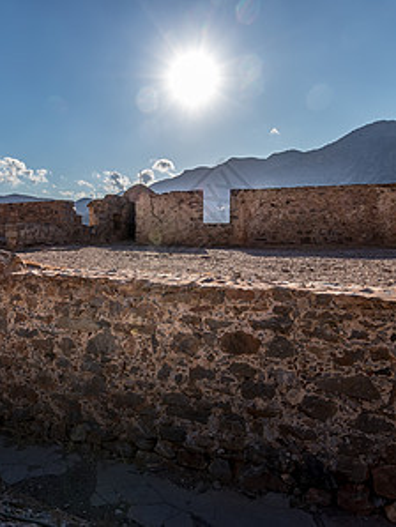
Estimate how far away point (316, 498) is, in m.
2.383
